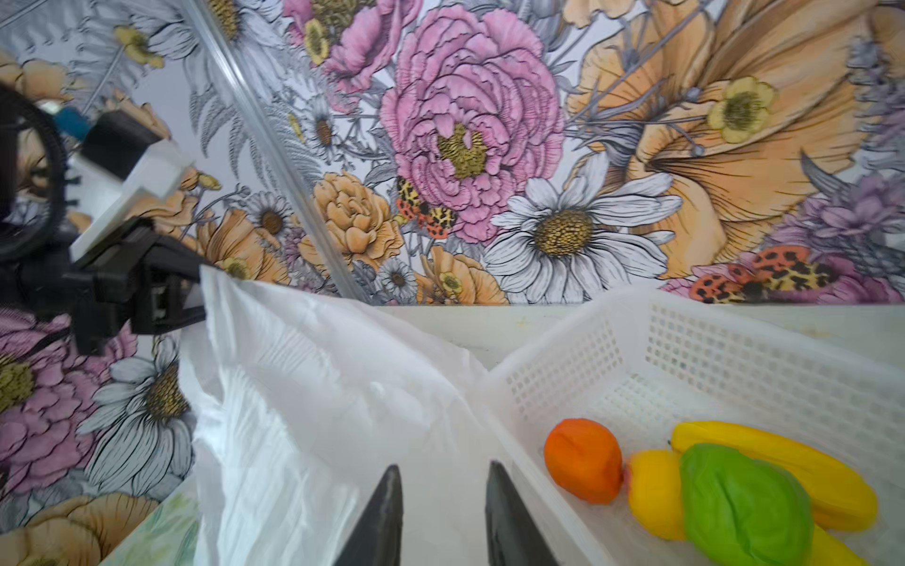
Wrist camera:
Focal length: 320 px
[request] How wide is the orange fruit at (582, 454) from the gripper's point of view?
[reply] 2.8 inches
